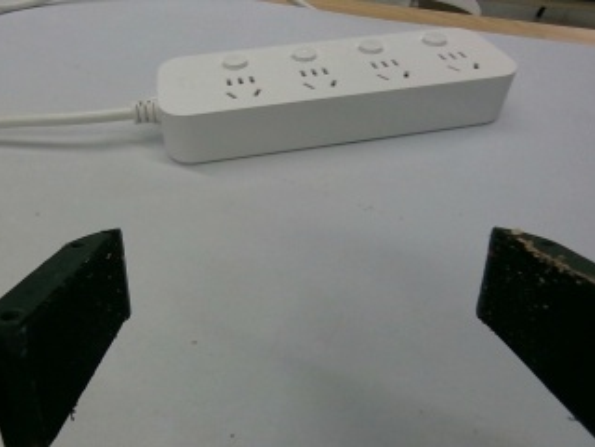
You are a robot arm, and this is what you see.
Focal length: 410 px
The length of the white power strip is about 215mm.
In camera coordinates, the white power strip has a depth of 213mm.
